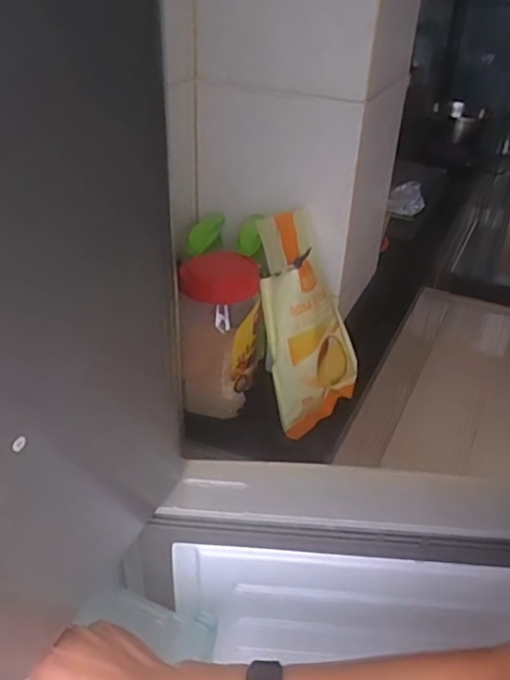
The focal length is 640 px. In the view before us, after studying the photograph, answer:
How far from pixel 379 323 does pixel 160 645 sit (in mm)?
1608

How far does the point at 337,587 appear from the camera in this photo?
1.778 feet

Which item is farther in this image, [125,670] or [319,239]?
[319,239]

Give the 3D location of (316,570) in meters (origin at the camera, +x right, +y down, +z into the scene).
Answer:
(0.053, 0.197, 0.534)

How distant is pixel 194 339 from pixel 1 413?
37.4cm

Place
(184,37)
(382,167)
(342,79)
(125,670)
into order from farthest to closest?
1. (382,167)
2. (342,79)
3. (184,37)
4. (125,670)

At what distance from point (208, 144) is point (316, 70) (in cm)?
23.3

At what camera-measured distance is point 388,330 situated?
80.76 inches

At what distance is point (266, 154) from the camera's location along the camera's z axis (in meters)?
1.042

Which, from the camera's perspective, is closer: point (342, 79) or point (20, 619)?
point (20, 619)

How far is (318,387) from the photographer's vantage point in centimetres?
95.9

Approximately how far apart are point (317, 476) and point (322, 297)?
0.462 meters

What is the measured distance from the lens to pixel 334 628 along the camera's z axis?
569mm

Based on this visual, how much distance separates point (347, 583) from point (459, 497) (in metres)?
0.122

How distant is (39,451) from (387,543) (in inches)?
11.90

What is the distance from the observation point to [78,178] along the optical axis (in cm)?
50.3

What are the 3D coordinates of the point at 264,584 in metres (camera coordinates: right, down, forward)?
(0.008, 0.214, 0.546)

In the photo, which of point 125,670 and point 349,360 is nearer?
point 125,670

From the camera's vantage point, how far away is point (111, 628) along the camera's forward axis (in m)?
0.441

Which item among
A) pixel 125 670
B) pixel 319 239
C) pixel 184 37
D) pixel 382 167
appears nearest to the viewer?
pixel 125 670

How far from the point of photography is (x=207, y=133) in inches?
40.66

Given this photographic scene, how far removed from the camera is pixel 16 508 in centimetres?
52.4

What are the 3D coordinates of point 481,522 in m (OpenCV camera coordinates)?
(0.187, 0.151, 0.513)
